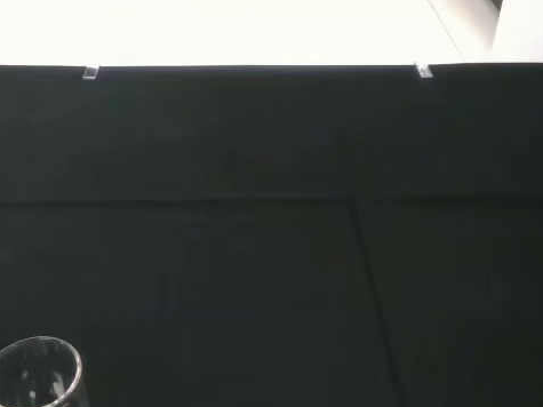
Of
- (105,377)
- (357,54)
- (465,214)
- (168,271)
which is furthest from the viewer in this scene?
(357,54)

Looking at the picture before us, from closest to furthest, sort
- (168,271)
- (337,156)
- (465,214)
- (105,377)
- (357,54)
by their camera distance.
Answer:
1. (105,377)
2. (168,271)
3. (465,214)
4. (337,156)
5. (357,54)

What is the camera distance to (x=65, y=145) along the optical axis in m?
0.869

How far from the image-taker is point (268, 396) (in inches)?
23.17

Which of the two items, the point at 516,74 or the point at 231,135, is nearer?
the point at 231,135

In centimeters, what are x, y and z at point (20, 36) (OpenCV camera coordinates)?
(-49.0, -32.7, 137.0)

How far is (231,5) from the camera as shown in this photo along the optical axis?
60.24 inches

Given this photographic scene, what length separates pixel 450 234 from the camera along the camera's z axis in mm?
759

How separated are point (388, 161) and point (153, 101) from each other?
0.331m

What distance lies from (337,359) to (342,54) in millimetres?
881

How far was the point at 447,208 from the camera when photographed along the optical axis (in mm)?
795

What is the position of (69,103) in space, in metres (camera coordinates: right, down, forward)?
(-0.273, -0.135, 0.945)

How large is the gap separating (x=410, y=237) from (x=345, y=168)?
0.136 metres

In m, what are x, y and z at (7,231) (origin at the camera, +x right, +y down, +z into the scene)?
(-0.281, 0.030, 0.741)

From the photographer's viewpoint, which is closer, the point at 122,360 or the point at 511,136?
the point at 122,360

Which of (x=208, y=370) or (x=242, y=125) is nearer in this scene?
(x=208, y=370)

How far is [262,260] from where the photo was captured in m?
0.719

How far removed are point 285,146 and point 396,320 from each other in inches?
11.93

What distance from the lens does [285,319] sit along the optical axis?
2.153 feet

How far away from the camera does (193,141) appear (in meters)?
0.886

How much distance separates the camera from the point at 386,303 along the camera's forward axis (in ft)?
2.225

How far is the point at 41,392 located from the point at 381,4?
4.161ft

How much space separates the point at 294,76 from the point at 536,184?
0.375 meters
